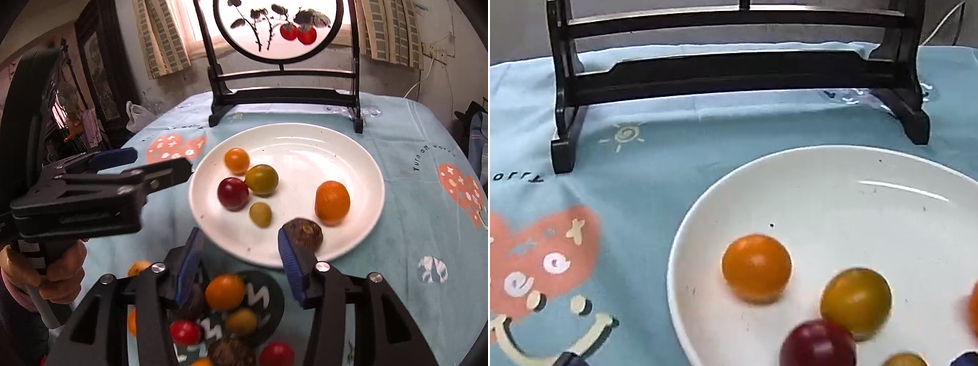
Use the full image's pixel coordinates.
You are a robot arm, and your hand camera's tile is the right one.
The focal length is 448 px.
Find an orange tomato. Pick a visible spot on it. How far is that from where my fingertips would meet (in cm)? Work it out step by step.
Where the fingertips would meet: pixel (766, 344), depth ≈ 13.1 cm
Orange tomato: pixel (757, 267), depth ≈ 24.2 cm
Ahead = object depth - fingertip depth = 24.2 - 13.1 = 11.1 cm
Right of the fingertips ≈ -0.5 cm
Down from the fingertips ≈ -1.3 cm
Total distance = √(ahead² + right² + down²) = √(11.1² + (-0.5)² + (-1.3)²) = 11.2 cm
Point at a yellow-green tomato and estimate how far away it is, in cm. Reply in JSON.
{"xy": [857, 303], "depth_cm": 22.2}
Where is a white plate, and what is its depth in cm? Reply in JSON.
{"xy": [913, 196], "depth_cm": 33.6}
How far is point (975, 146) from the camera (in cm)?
41.1
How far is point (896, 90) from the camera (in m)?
0.452
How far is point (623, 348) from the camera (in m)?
0.233
